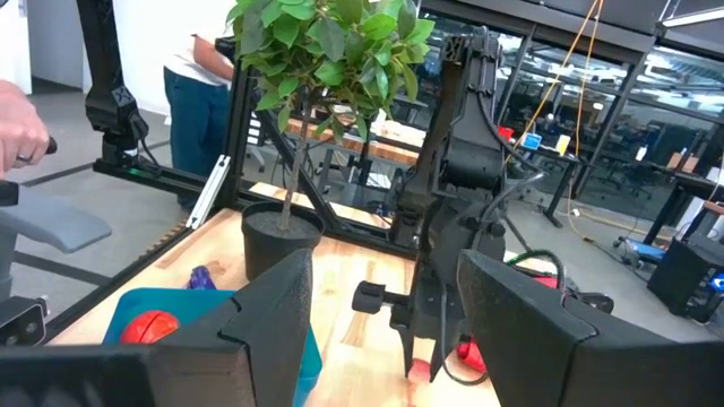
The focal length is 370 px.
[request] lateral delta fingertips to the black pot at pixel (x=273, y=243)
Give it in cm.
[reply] left: 12.3 cm
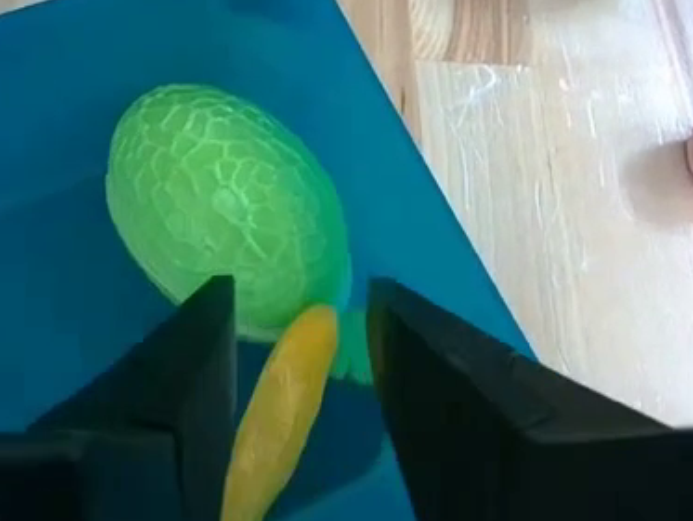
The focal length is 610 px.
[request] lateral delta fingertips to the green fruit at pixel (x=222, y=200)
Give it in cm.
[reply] left: 1.8 cm
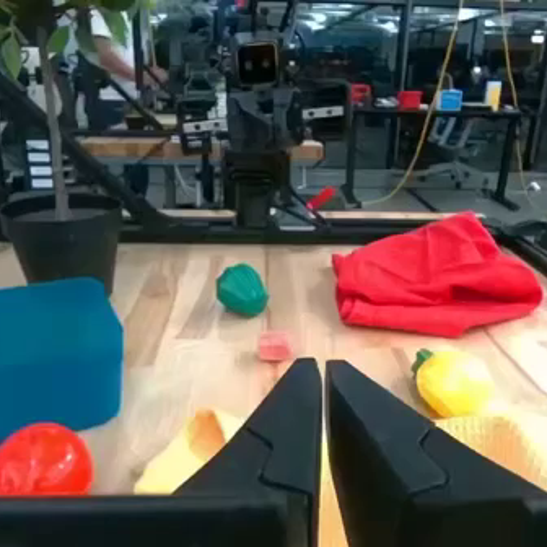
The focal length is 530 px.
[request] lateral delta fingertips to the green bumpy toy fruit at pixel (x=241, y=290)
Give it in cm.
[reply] left: 5.1 cm
